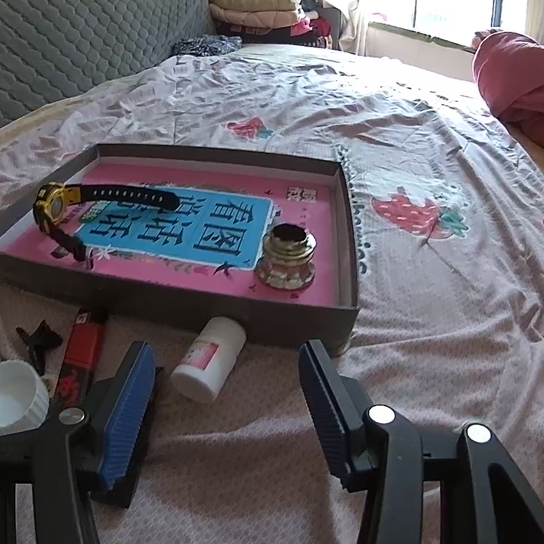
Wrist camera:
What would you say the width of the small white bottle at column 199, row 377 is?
About 2.5 centimeters.
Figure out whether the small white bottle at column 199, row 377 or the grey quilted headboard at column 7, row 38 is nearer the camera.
That's the small white bottle.
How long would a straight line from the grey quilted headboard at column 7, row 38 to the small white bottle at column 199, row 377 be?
My estimate is 81.6 centimeters.
